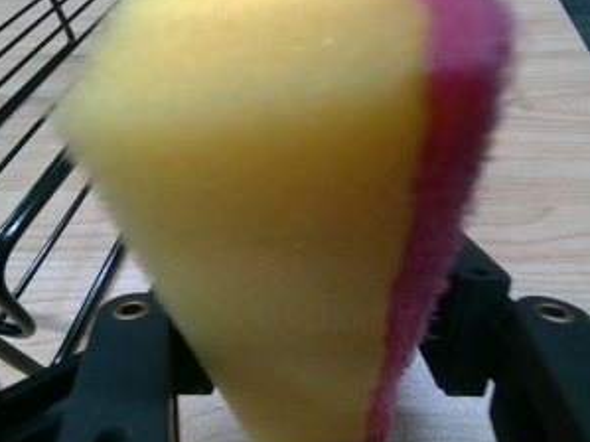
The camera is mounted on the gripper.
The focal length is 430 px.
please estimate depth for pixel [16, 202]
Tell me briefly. Relative to the camera, pixel [16, 202] sits at a depth of 0.181 m.
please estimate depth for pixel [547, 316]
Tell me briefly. Relative to the camera, pixel [547, 316] sits at a depth of 0.069 m.
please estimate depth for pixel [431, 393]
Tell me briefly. Relative to the camera, pixel [431, 393] sits at a depth of 0.117 m.
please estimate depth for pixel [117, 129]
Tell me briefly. Relative to the camera, pixel [117, 129] sits at a depth of 0.029 m.
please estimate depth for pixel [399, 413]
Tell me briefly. Relative to the camera, pixel [399, 413] sits at a depth of 0.114 m.
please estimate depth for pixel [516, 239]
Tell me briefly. Relative to the camera, pixel [516, 239] sits at a depth of 0.145 m.
